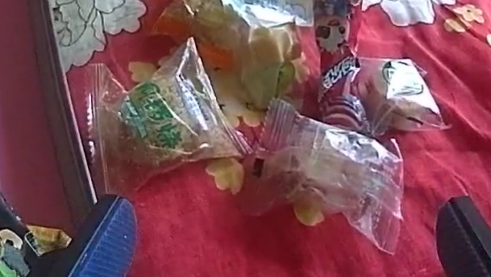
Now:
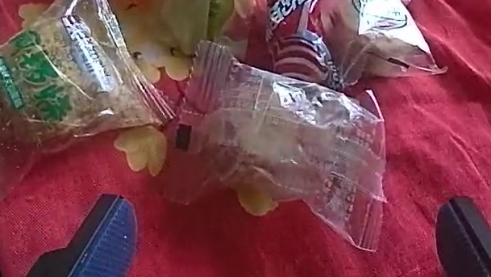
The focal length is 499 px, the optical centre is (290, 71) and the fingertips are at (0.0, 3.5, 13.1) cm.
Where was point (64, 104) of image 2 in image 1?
[176, 137]
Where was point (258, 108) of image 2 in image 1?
[315, 147]
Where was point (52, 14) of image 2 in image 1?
[165, 72]
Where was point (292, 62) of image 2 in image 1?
[337, 117]
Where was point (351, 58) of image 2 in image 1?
[380, 116]
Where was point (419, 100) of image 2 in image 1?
[430, 149]
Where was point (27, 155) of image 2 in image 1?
[145, 173]
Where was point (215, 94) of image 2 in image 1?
[283, 137]
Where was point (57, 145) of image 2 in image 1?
[165, 167]
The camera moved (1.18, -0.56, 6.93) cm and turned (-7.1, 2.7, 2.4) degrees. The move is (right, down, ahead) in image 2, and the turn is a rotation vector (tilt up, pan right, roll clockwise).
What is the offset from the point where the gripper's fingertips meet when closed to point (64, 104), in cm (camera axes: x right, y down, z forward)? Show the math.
Same point in image 1: (176, 137)
Lens distortion: too large to triangulate
Depth ~ 14.7 cm
Right of the camera ~ -7.2 cm
Down from the camera ~ 1.0 cm
Offset = (right, down, depth) - fingertips = (-7.2, 1.0, 14.7) - (0.0, 3.5, 13.1) = (-7.2, -2.5, 1.6) cm
Would the fingertips close on that exact spot? no
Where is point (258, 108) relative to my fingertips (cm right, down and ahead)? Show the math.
Same point in image 1: (315, 147)
Lens distortion: small
With the camera's turn undone = (315, 147) rotated by (7.1, -2.7, -2.4) degrees = (293, 84)
Parallax in x = 293 - 258 = 35 px
Pixels from centre = 293 - 290 = 3 px
Depth = (focal length * move right - pixels from centre * move ahead) / parallax = (499 * 1.18 - 3 * 6.93) / 35 = (588.82 - 20.79) / 35 = 568.03 / 35 = 16.2 cm
Right of the camera = (x - centre x) * depth / focal length = (258 - 290) * 16.2 / 499 = -1.0 cm
Down from the camera = (y - centre y) * depth / focal length = (108 - 71) * 16.2 / 499 = 1.2 cm
Offset = (right, down, depth) - fingertips = (-1.0, 1.2, 16.2) - (0.0, 3.5, 13.1) = (-1.0, -2.3, 3.1) cm
Would the fingertips close on that exact spot? no
